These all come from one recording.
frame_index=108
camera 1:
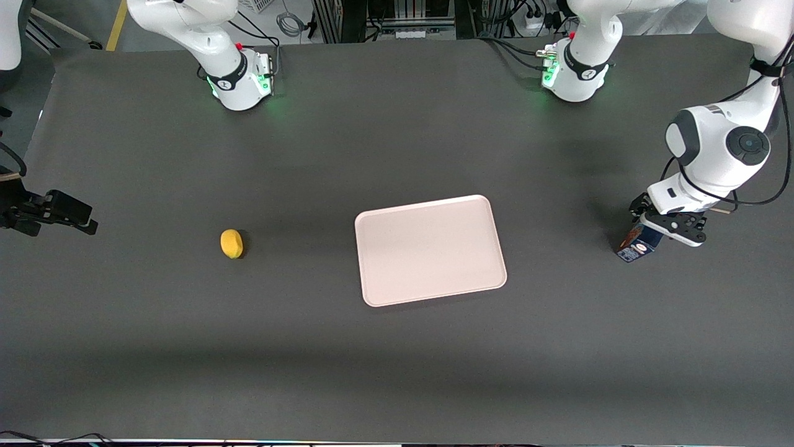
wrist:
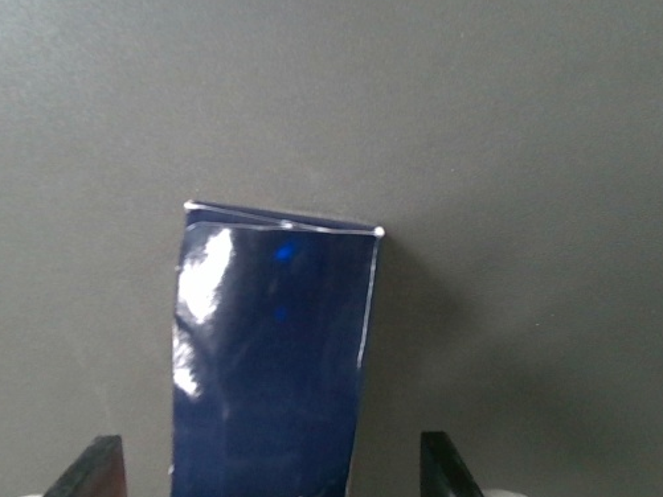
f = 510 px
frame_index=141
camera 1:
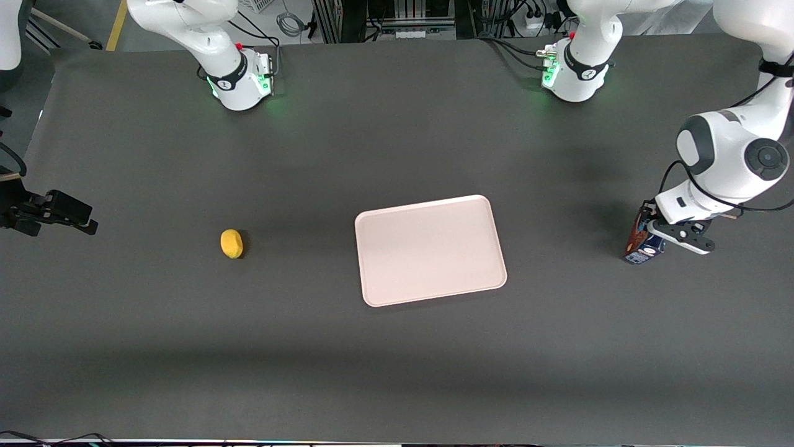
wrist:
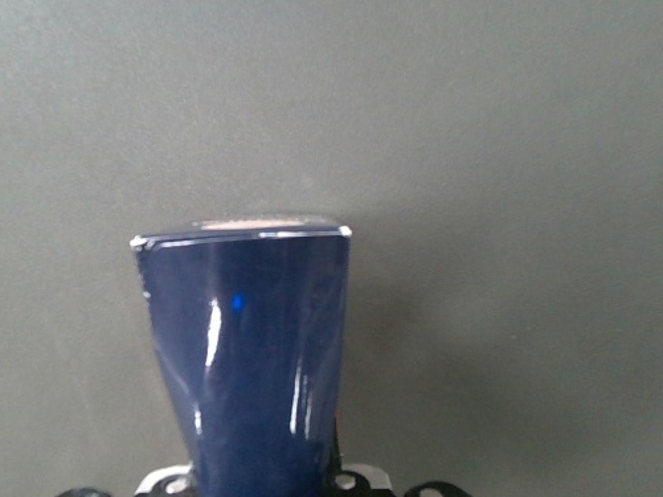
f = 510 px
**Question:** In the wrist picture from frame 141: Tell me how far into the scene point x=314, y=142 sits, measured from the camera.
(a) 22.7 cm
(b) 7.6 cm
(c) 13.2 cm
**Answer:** (a)

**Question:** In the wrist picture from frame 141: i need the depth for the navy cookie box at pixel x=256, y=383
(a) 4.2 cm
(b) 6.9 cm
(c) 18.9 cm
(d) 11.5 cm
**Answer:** (d)

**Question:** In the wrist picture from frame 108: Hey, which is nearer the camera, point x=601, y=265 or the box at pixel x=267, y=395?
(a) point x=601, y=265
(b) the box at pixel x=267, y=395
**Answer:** (b)

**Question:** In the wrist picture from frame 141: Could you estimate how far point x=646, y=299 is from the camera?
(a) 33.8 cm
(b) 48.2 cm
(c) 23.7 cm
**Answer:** (c)

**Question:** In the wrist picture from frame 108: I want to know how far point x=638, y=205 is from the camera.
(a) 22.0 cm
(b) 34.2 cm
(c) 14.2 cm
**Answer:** (a)

